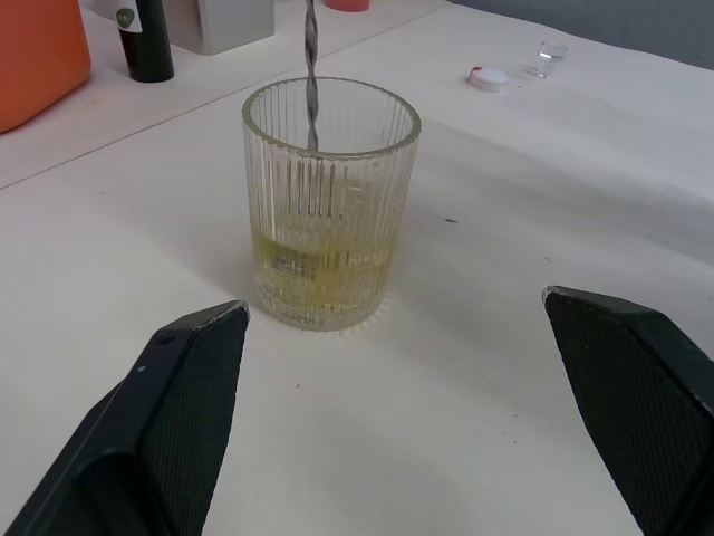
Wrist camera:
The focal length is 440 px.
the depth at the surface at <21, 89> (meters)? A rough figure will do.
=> 0.30 meters
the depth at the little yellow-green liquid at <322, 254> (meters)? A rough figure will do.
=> 0.18 meters
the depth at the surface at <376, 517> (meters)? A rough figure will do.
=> 0.15 meters
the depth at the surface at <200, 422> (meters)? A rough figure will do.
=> 0.07 meters
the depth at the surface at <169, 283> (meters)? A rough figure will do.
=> 0.22 meters
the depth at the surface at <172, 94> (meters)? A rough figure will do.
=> 0.38 meters
